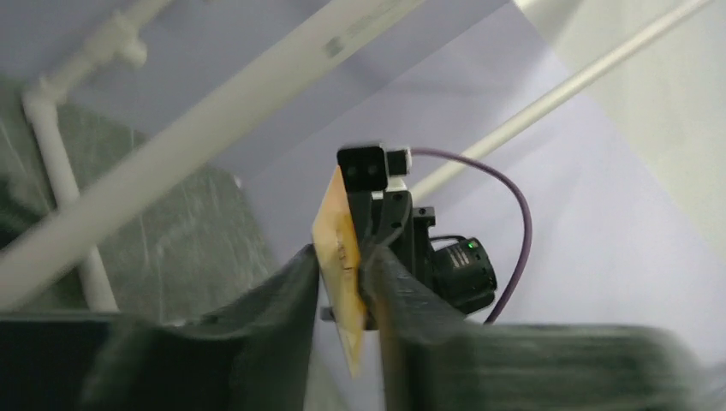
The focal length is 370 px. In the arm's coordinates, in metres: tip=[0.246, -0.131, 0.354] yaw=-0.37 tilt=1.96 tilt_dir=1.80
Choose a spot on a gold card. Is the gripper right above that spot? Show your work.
Gold card: at (334, 230)
Where the gripper would land: (333, 260)
Gap right in the picture ≈ -0.009 m
Gap up in the picture ≈ 0.003 m
Picture right, in the arm's axes = (cos(yaw), sin(yaw)) = (cos(-0.37), sin(-0.37)) = (0.932, -0.362)
Picture up, in the arm's axes = (-sin(yaw), cos(yaw)) = (0.362, 0.932)
Move = gap right · picture right + gap up · picture up = -0.009 · (0.932, -0.362) + 0.003 · (0.362, 0.932) = (-0.007, 0.006) m
Target = tip + move = (0.246, -0.131) + (-0.007, 0.006) = (0.239, -0.125) m
Distance to move = √((-0.007)² + 0.006²) = 0.009 m
Lined up (within 0.02 m)? 0.009 < 0.02, so yes
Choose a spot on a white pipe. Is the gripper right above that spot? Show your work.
White pipe: at (348, 21)
Where the gripper would land: (333, 260)
Gap right in the picture ≈ -0.079 m, ignoring height (the point only appears right of the landing spot because of the viewpoint)
Gap up in the picture ≈ 0.034 m
Picture right, in the arm's axes = (cos(yaw), sin(yaw)) = (cos(-0.37), sin(-0.37)) = (0.932, -0.362)
Picture up, in the arm's axes = (-sin(yaw), cos(yaw)) = (0.362, 0.932)
Move = gap right · picture right + gap up · picture up = -0.079 · (0.932, -0.362) + 0.034 · (0.362, 0.932) = (-0.061, 0.060) m
Target = tip + move = (0.246, -0.131) + (-0.061, 0.060) = (0.185, -0.071) m
Distance to move = √((-0.061)² + 0.060²) = 0.086 m
Lined up (within 0.02 m)? 0.086 ≥ 0.02, so no
